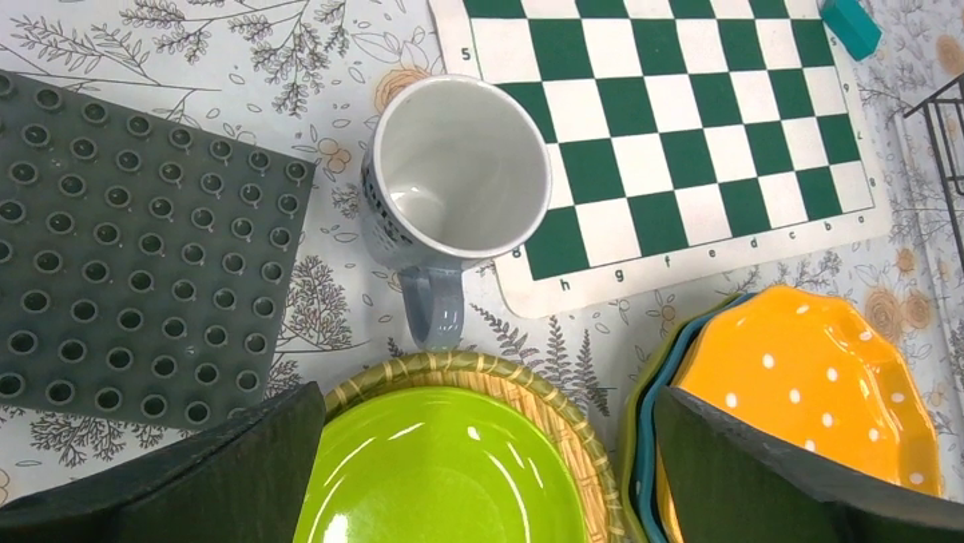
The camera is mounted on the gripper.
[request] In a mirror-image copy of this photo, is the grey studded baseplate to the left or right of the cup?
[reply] right
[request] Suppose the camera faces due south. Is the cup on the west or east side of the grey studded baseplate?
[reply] west
